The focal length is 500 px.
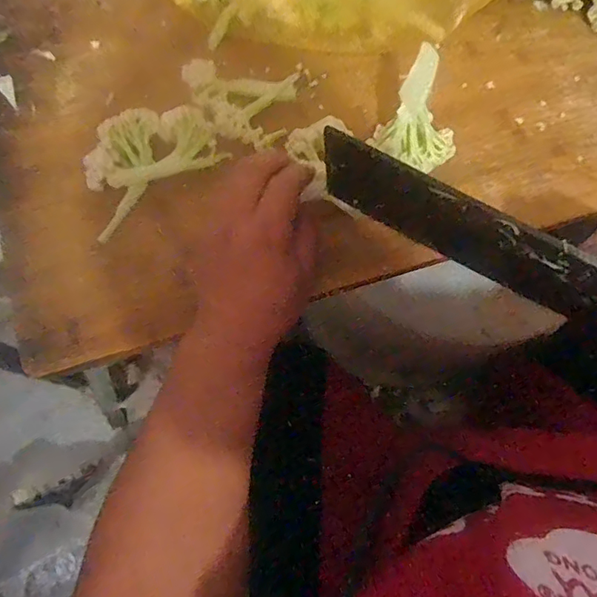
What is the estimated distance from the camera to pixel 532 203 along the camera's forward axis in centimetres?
42.6

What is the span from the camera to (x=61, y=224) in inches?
16.11

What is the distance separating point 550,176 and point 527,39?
0.153 m

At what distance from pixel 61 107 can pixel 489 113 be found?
38.7cm

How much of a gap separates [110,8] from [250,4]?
140 mm

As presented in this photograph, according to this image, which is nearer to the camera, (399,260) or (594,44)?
(399,260)

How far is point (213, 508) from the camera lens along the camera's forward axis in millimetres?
322

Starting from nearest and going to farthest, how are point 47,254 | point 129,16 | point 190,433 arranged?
point 190,433 → point 47,254 → point 129,16

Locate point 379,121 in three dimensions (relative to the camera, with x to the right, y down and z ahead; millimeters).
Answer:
(72, -157, 441)

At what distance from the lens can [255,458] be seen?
0.351 meters

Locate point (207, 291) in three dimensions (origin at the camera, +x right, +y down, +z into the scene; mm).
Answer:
(-71, -6, 388)

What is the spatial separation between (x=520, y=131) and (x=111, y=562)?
0.461m

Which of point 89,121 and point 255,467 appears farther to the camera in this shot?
point 89,121

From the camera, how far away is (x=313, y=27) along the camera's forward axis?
448mm

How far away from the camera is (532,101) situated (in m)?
0.461

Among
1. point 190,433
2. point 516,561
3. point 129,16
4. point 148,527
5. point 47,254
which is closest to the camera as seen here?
point 516,561

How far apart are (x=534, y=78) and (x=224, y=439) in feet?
1.401

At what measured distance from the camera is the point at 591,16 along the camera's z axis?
0.485 meters

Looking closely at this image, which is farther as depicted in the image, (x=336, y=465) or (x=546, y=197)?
(x=546, y=197)

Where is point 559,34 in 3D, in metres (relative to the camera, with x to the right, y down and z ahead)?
(0.257, -0.260, 0.489)

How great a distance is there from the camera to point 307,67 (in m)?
0.460

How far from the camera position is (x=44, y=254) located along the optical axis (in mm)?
404

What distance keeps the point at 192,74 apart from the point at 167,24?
3.90 inches
